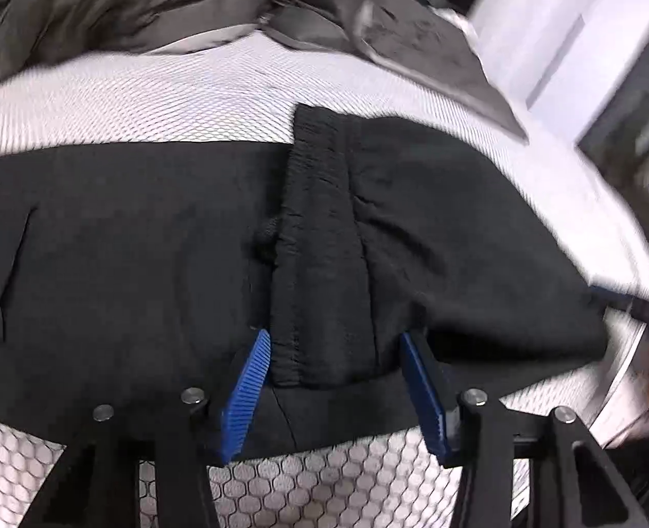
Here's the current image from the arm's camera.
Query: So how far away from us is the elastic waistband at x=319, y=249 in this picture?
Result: 7 inches
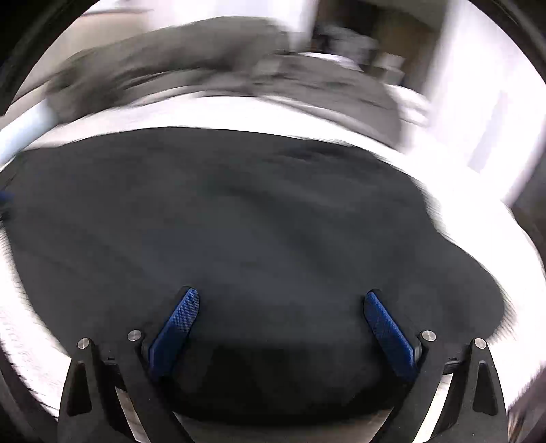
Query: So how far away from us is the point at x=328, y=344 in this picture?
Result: 4 inches
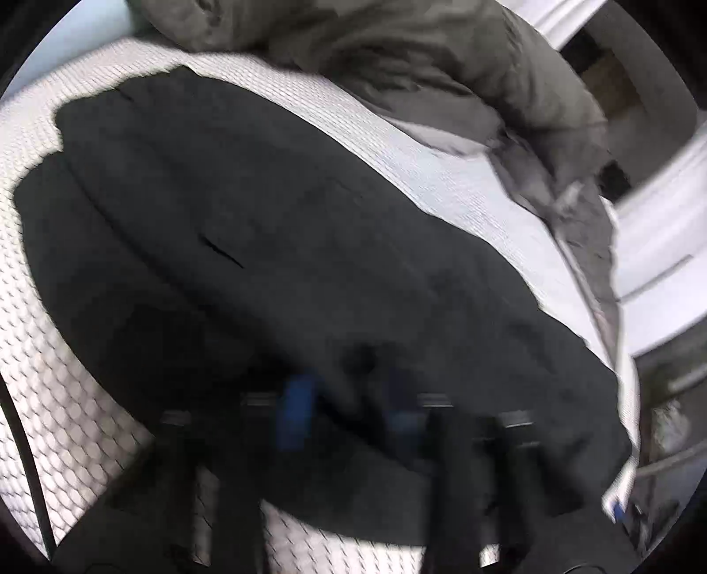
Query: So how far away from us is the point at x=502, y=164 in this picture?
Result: 16 inches
